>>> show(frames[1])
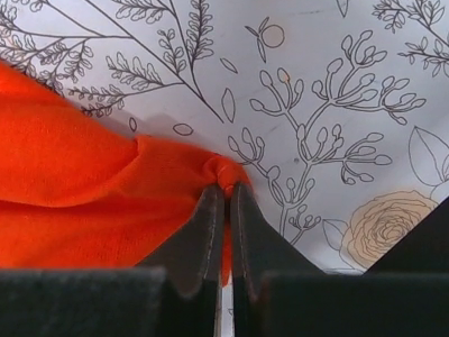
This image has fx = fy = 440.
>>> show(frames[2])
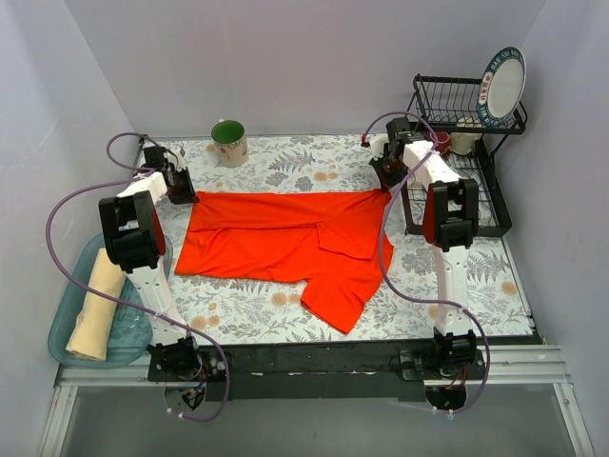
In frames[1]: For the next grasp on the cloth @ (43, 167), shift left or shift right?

Left.

